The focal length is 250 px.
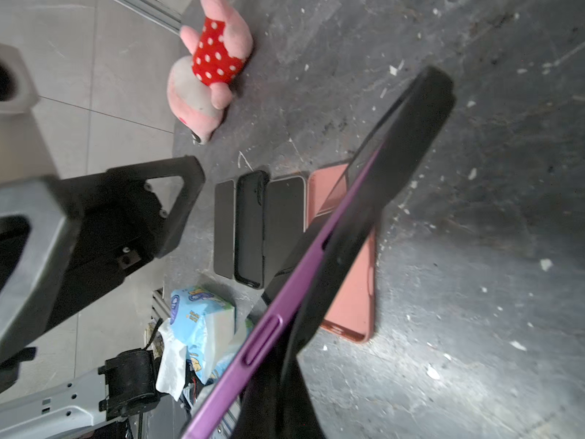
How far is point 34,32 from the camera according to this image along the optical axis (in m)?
0.498

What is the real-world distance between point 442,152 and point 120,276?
238mm

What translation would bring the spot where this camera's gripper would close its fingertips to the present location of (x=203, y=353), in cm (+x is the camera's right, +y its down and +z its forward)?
(-12.2, 12.5, 24.4)

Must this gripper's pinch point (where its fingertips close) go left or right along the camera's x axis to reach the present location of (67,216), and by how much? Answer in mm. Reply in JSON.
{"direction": "left", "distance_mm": 67}

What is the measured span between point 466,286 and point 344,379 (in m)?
0.136

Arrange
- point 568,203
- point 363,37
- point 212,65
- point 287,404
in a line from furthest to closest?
point 212,65
point 363,37
point 568,203
point 287,404

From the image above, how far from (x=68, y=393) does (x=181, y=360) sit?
0.528 ft

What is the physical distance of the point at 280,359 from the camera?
7.8cm

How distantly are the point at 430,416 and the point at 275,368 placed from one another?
177 millimetres

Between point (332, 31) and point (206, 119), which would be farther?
point (206, 119)

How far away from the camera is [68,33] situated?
53.6 cm

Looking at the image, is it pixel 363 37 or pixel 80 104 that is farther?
pixel 80 104

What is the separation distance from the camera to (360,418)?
223 mm

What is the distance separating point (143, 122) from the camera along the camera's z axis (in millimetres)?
653

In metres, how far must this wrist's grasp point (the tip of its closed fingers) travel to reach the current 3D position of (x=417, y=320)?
0.141

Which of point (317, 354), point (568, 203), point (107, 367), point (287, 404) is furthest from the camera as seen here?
point (107, 367)

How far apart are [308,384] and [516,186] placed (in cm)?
24.7

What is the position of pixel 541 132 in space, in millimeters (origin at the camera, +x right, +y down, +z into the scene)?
(143, -47, 150)

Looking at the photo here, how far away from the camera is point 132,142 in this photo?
63.9 cm

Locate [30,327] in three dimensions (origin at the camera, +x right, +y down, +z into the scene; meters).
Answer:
(-0.097, 0.037, 0.085)

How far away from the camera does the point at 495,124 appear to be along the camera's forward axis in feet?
0.540

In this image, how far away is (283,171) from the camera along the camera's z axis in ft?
1.021

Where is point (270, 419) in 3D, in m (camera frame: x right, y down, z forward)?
(-0.006, 0.046, 0.060)

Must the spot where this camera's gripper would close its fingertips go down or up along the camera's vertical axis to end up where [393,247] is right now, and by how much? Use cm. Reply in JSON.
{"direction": "up", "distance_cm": 2.9}

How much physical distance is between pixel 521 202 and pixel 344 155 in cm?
13.5

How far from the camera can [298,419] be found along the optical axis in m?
0.060

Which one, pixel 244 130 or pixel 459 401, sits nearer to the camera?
pixel 459 401
